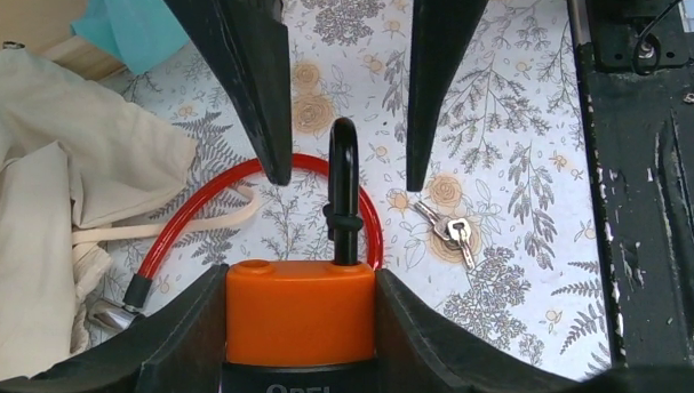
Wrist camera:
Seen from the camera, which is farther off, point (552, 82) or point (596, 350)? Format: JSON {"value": "point (552, 82)"}
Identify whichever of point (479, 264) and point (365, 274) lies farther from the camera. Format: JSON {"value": "point (479, 264)"}
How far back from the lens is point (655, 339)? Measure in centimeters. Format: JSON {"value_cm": 36.3}
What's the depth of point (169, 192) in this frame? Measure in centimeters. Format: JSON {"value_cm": 42.7}
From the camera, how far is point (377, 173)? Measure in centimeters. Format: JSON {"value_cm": 42.9}
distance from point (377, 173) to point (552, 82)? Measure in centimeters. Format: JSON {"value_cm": 17.3}
